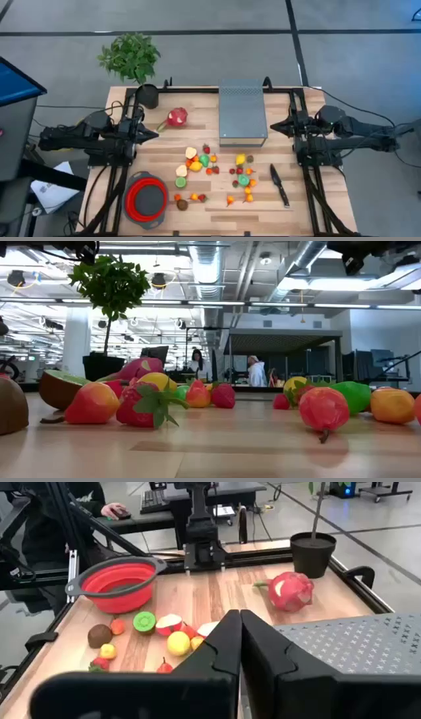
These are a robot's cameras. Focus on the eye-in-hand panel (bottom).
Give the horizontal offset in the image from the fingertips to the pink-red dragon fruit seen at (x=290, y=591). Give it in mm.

142 mm right

